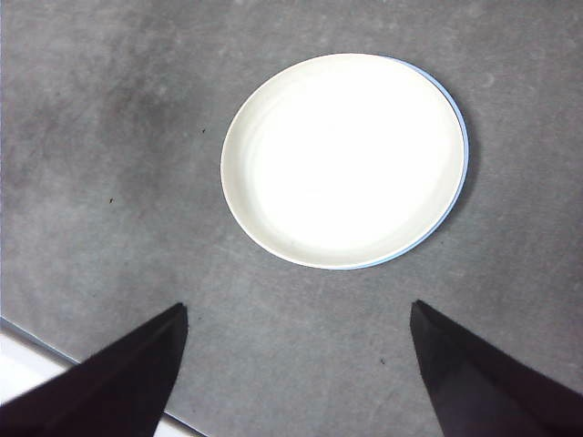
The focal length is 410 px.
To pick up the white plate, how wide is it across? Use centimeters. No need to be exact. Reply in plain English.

Approximately 22cm.

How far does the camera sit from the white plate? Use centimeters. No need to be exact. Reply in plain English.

Estimated at 38cm.

